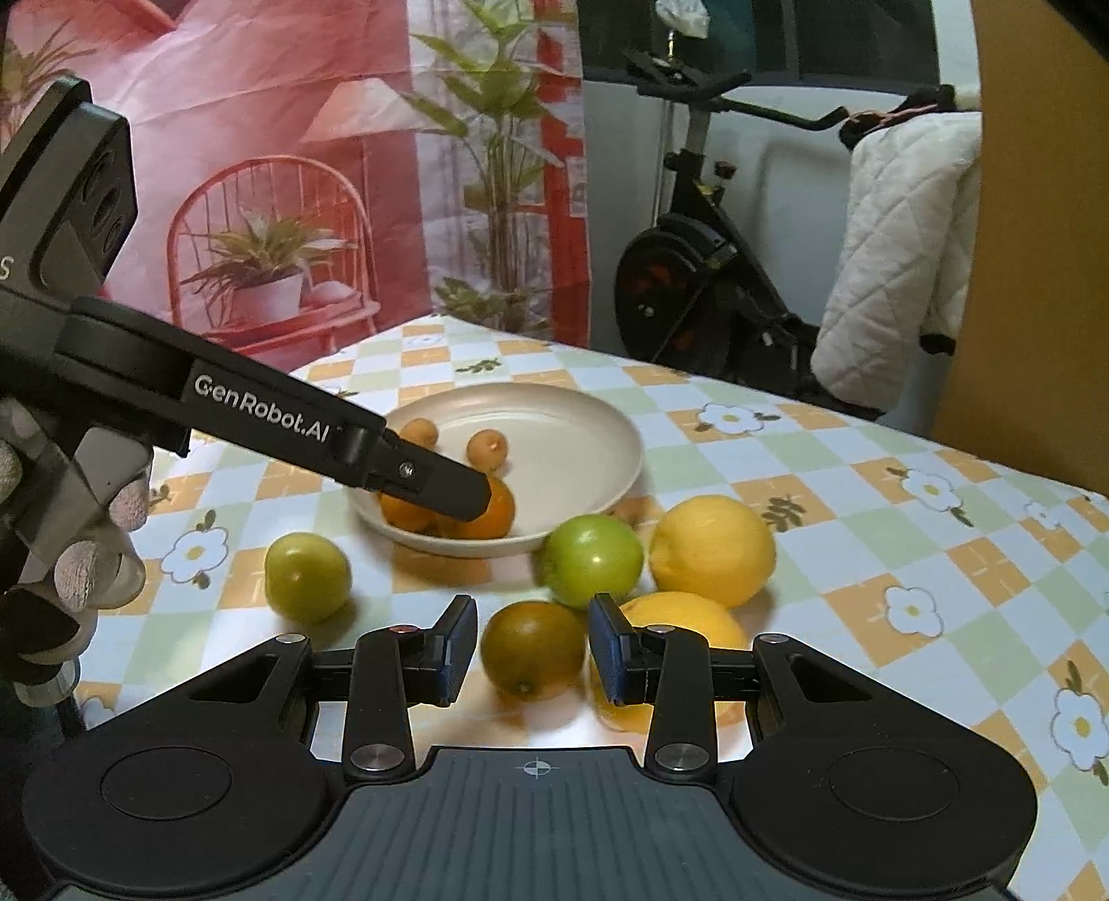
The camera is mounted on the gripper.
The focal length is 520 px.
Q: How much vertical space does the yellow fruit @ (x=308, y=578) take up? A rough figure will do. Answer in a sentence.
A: In this pose, the height of the yellow fruit @ (x=308, y=578) is 4 centimeters.
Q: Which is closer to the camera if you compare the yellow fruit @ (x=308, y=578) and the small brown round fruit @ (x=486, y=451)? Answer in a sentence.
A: Looking at the yellow fruit @ (x=308, y=578) and the small brown round fruit @ (x=486, y=451), the camera sits closer to the yellow fruit.
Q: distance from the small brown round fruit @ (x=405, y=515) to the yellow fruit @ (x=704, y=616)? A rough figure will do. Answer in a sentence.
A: The real-world distance between the small brown round fruit @ (x=405, y=515) and the yellow fruit @ (x=704, y=616) is approximately 17 centimeters.
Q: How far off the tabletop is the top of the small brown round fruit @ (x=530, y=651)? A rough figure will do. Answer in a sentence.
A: Measured up from the tabletop, the highest point of the small brown round fruit @ (x=530, y=651) is at 4 centimeters.
